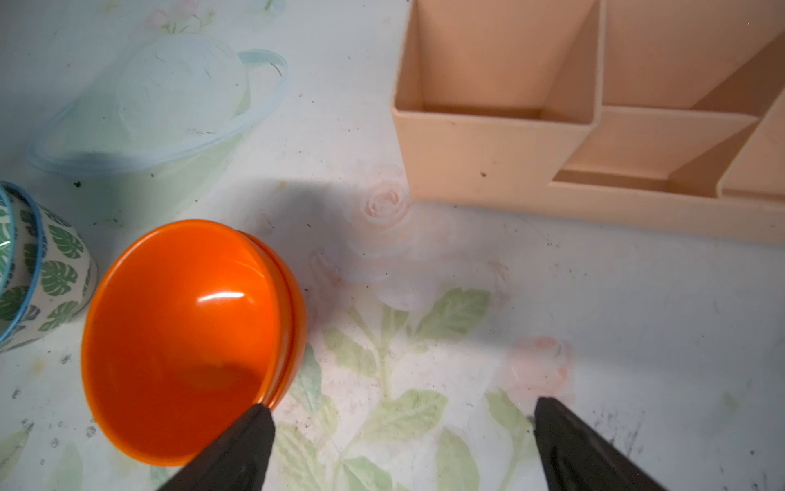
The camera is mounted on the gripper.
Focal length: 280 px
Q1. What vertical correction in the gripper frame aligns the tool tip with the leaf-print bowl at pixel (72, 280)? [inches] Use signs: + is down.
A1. 1.1

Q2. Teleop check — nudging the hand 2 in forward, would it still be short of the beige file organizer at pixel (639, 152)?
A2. Yes.

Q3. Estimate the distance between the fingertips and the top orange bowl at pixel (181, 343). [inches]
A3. 6.3

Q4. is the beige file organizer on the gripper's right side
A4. Yes.

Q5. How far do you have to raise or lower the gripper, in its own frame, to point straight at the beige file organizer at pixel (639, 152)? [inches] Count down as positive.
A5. -2.5

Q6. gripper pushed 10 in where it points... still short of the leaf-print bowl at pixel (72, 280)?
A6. No.

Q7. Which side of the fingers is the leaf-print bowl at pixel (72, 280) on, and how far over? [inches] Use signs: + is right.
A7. -9.9

